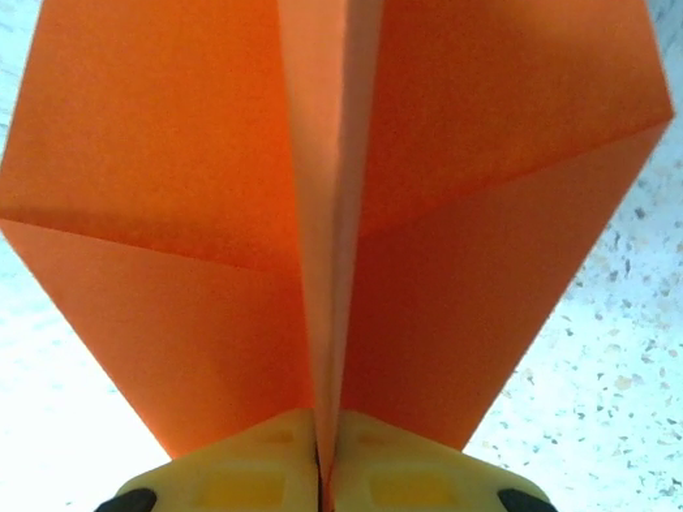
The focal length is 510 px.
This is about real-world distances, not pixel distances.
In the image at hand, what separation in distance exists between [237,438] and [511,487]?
39 millimetres

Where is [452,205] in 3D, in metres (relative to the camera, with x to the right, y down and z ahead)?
(0.019, -0.009, 0.088)

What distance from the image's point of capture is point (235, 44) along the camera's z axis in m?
0.085

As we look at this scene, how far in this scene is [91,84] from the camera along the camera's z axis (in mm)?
85

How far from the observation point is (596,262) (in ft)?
0.436

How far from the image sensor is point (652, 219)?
0.129 metres

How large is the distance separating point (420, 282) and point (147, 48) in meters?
0.062

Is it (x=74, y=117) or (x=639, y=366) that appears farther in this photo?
(x=639, y=366)

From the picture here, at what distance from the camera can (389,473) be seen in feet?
0.230

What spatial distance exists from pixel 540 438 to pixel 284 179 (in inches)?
4.30

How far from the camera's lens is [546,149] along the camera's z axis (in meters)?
0.089

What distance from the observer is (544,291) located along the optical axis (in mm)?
96

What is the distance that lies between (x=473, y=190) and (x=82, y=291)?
7.0 centimetres

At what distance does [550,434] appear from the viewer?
0.145 metres

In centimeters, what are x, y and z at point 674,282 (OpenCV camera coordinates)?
(8.4, 0.7, 13.2)

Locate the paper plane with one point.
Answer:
(329,189)

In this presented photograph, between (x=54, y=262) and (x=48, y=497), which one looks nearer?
(x=54, y=262)

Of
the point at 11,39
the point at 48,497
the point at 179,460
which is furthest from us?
the point at 48,497
